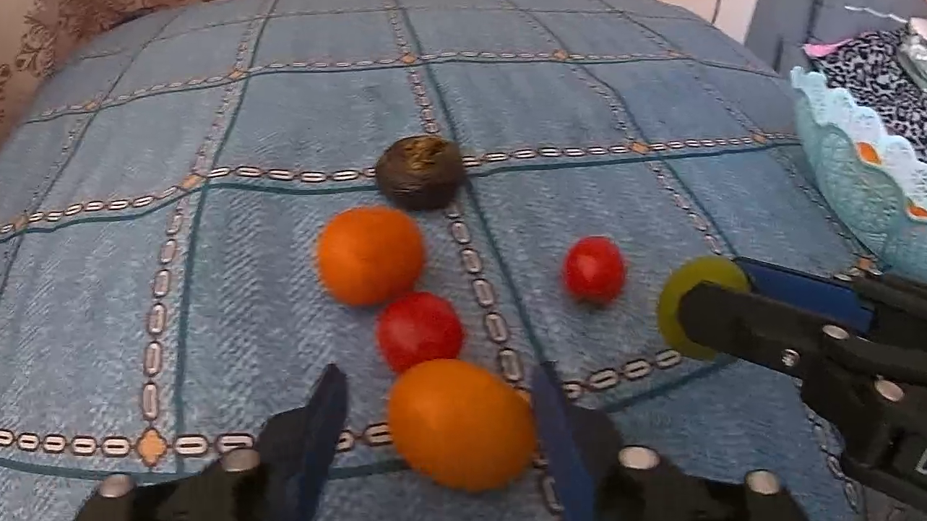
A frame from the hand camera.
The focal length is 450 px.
Pushing the dark brown fruit at <420, 172> to the green tomato at <672, 287> moves it, in depth from the camera, closer
The side of the image the green tomato at <672, 287> must move toward to reach the red tomato at <420, 331> is the left.
Which way the dark brown fruit at <420, 172> moves to reach the green tomato at <672, 287>, left or right in the image: right.
